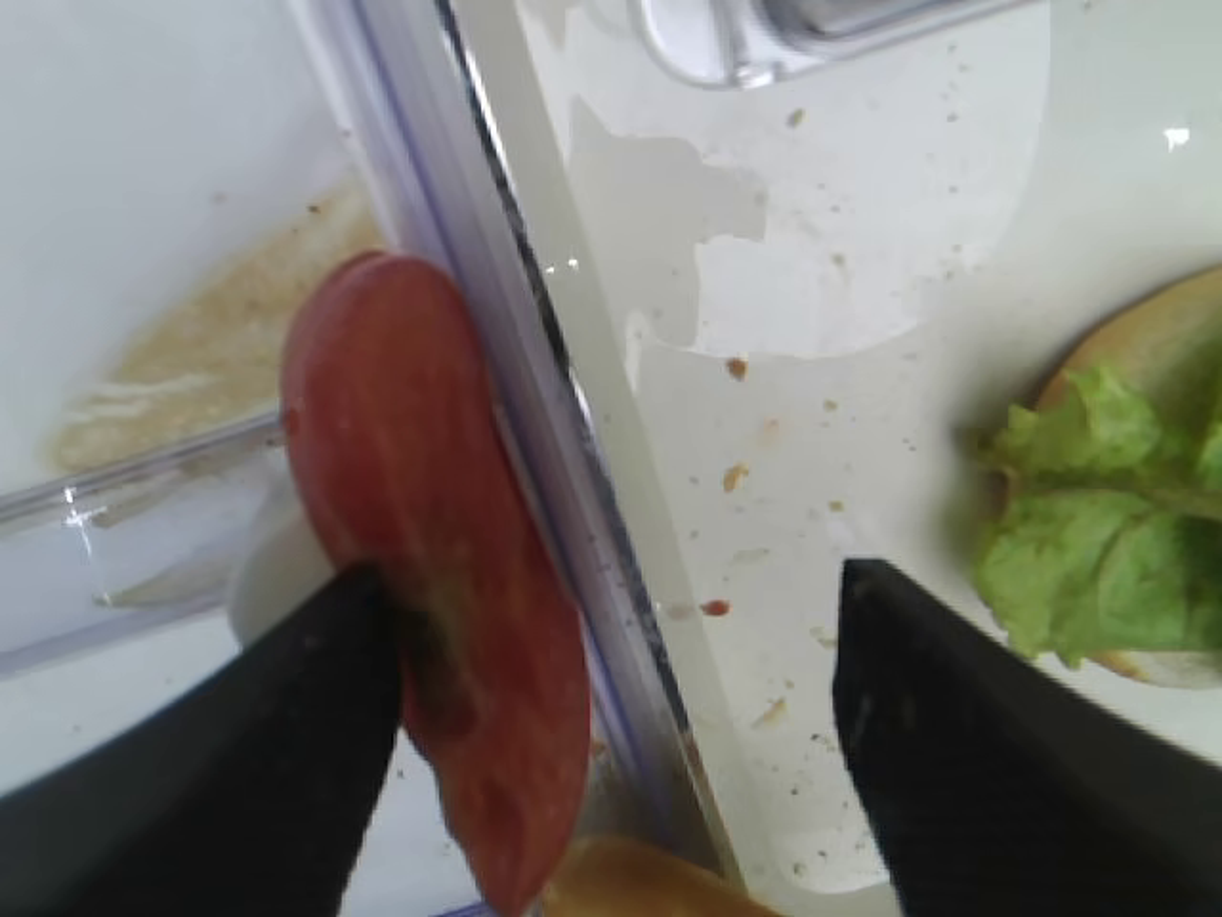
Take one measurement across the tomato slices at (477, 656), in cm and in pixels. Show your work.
Actual size ≈ 8.8 cm
Opposite edges: (335, 272), (555, 867)
Size in pixels = √((555 - 335)² + (867 - 272)²) = 634 px
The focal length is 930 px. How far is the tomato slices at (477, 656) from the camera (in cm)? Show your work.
Distance = focal length × actual size / size in pixels = 930 × 8.8 / 634 = 12.9 cm
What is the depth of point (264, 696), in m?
0.084
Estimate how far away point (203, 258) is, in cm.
15.8
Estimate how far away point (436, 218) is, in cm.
15.9
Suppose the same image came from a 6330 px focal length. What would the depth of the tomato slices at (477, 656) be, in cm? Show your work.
Distance = focal length × actual size / size in pixels = 6330 × 8.8 / 634 = 87.9 cm
